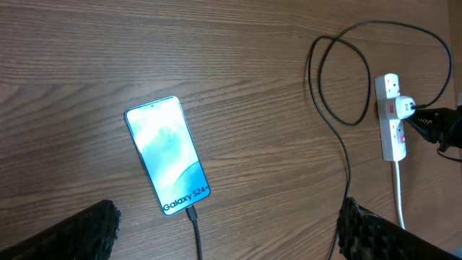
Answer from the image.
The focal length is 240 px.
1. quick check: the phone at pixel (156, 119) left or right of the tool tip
Left, judging by the image.
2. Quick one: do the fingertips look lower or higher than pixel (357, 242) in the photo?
The fingertips are higher in the photo.
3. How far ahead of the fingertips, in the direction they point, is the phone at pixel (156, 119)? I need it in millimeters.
Around 225 mm to go.
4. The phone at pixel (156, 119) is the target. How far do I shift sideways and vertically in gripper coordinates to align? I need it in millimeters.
The gripper should go 103 mm to the left and 56 mm down.
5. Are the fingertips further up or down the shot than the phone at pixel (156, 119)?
The fingertips are further down in the shot.
